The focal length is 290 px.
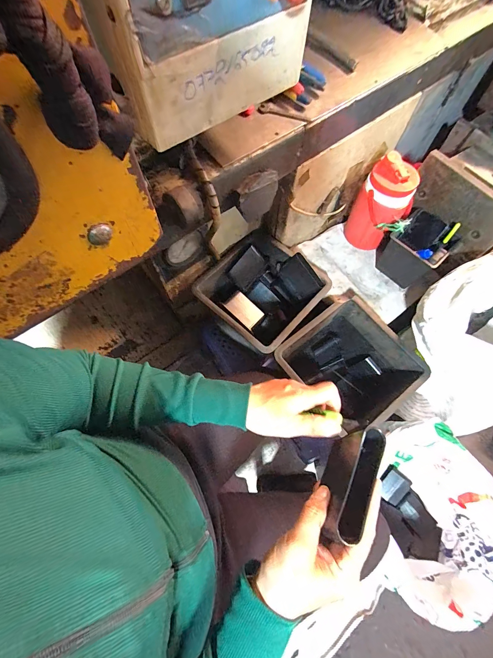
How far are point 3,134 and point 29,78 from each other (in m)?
0.04

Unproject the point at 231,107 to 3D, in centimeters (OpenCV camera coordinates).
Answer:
(-1.9, -27.1, 36.0)

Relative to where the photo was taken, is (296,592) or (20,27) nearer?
(20,27)

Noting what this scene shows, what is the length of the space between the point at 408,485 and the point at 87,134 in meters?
1.11

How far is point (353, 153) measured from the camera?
66.7 centimetres

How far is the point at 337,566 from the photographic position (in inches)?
9.32

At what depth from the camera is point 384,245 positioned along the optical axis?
76.0 centimetres

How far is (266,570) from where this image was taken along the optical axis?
0.801 feet

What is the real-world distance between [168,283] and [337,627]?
111.0cm

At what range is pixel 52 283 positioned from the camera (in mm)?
348

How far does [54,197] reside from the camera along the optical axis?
279mm

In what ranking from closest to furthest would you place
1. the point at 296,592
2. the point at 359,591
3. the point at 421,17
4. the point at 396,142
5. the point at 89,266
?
1. the point at 296,592
2. the point at 89,266
3. the point at 421,17
4. the point at 396,142
5. the point at 359,591

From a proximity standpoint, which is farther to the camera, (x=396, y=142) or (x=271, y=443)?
(x=271, y=443)

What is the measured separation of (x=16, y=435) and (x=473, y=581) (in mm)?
867

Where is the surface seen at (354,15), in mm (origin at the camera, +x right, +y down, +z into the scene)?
(227, -654, 617)

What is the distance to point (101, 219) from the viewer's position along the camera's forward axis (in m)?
0.33

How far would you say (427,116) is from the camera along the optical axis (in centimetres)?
79.2

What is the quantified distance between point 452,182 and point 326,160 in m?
0.31

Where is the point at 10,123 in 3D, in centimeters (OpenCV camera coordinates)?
(-17.5, -15.2, 21.8)

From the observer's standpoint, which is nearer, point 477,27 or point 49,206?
point 49,206

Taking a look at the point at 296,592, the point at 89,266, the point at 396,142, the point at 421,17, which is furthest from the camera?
the point at 396,142

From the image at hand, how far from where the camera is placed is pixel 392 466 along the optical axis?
890 millimetres

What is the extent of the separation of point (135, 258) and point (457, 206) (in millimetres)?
739
